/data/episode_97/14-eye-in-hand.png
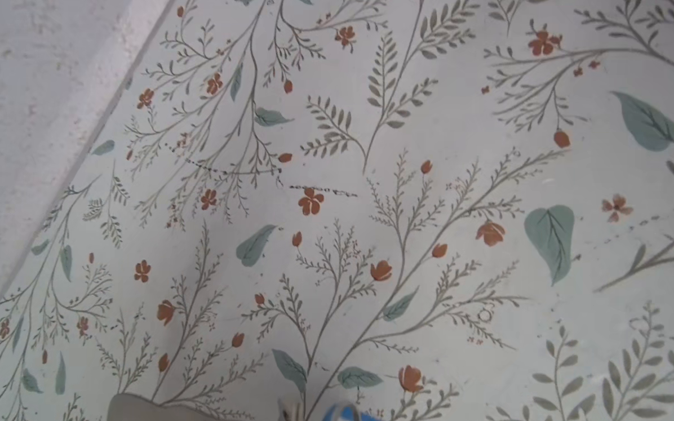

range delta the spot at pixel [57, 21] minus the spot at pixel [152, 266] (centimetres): 5.7
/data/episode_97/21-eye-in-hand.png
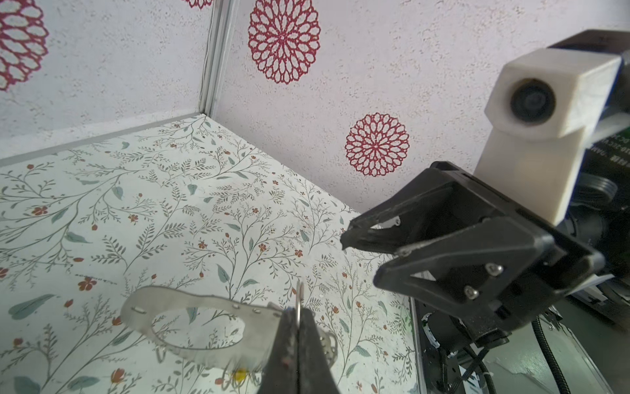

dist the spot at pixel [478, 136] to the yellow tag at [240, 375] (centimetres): 67.0
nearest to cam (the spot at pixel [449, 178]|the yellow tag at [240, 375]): spot at pixel [449, 178]
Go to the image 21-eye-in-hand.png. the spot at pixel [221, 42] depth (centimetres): 63.4
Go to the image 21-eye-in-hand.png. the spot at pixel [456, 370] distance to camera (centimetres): 39.0
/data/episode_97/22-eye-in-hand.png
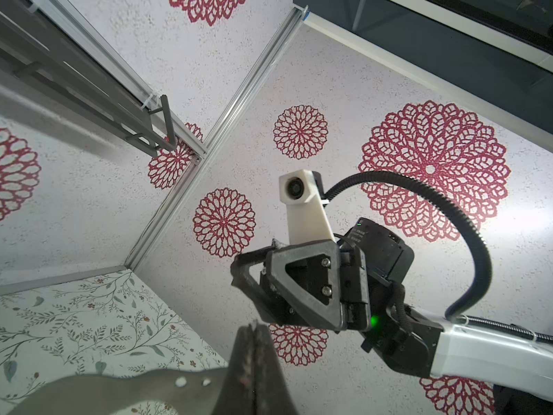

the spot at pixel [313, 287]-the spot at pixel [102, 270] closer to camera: spot at pixel [313, 287]
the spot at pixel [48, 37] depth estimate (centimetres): 24.0
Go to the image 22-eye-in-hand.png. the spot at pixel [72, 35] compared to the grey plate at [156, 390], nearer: spot at pixel [72, 35]
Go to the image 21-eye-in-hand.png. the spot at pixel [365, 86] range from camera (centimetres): 57.4
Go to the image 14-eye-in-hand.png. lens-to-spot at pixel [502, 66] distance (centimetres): 22.2
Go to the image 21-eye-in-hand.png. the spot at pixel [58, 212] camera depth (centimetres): 31.4
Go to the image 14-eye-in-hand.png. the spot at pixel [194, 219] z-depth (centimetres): 26.5
